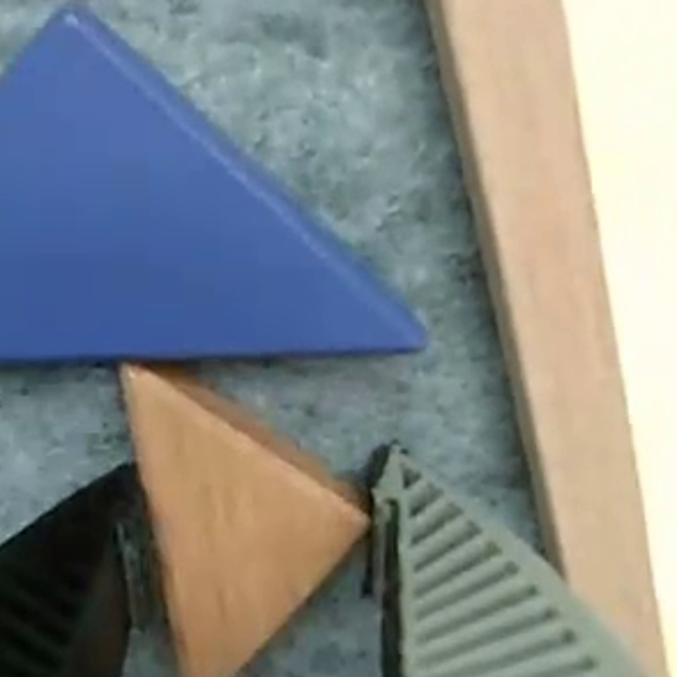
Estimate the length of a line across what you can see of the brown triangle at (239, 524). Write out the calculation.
True size ≈ 2.3 cm
Edges: (152, 541), (363, 501)
Apparent size = √((363 − 152)² + (541 − 501)²) = 215 px
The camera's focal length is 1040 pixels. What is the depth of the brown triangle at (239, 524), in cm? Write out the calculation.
Depth = focal length × true size ÷ apparent size = 1040 × 2.3 ÷ 215 = 11.1 cm
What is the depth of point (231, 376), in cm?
11.4
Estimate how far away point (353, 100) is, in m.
0.102
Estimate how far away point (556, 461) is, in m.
0.109
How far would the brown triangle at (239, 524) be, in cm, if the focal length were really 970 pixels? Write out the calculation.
Depth = focal length × true size ÷ apparent size = 970 × 2.3 ÷ 215 = 10.4 cm
